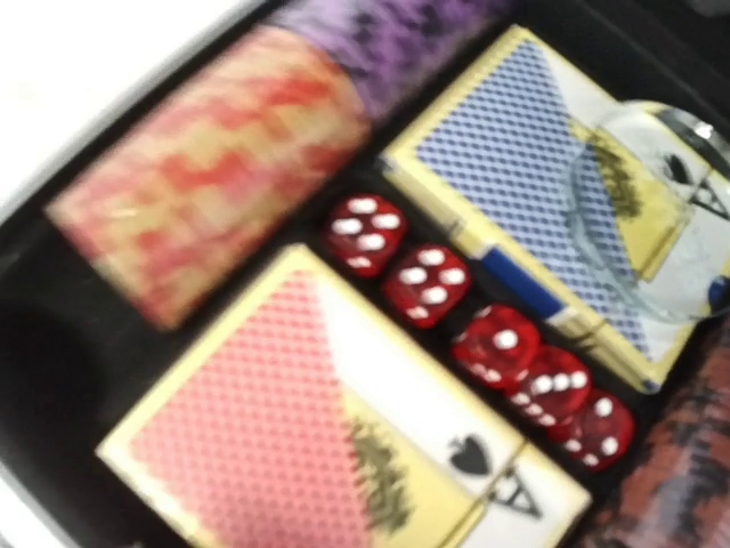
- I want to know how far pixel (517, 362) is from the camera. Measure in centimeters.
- 14cm
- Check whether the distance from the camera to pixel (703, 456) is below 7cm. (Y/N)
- N
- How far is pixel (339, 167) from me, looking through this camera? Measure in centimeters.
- 14cm
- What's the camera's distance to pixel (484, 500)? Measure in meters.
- 0.12m
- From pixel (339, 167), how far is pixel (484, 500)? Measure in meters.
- 0.09m
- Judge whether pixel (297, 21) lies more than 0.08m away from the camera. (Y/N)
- Y
